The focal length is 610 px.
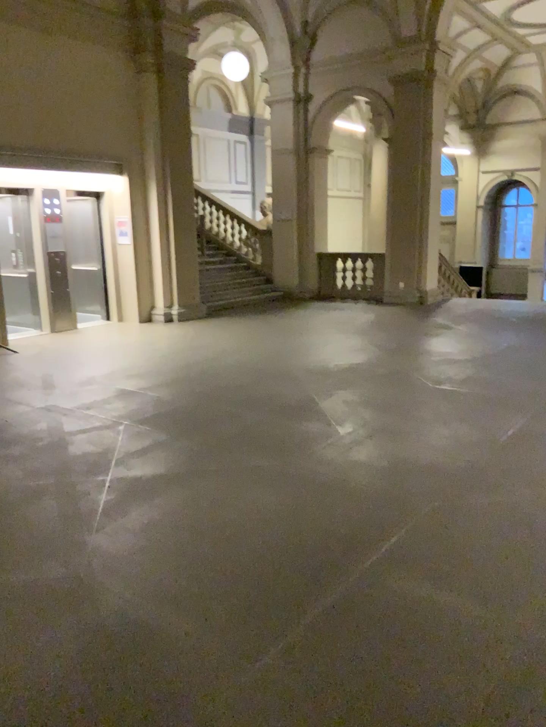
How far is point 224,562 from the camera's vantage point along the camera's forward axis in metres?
2.86

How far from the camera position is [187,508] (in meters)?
3.41

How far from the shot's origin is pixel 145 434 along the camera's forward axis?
4.61 metres

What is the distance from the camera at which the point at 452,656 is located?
2.19 meters

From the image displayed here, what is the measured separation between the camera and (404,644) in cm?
226

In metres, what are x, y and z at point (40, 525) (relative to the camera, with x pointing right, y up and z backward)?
(-1.24, -0.91, -3.23)

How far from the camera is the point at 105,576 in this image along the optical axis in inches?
108

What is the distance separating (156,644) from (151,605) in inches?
10.3

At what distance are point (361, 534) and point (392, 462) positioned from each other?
99 cm

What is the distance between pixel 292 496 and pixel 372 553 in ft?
2.44

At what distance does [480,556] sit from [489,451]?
1.45 m

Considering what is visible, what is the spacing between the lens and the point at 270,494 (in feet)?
11.8

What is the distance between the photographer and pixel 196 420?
194 inches

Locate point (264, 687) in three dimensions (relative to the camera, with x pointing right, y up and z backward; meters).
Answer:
(-0.03, -1.13, -2.06)

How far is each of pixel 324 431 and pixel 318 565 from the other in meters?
1.86

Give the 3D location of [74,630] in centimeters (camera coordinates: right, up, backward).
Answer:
(-78, -108, -238)

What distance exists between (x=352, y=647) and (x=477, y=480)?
178 centimetres

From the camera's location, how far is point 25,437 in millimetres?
4574
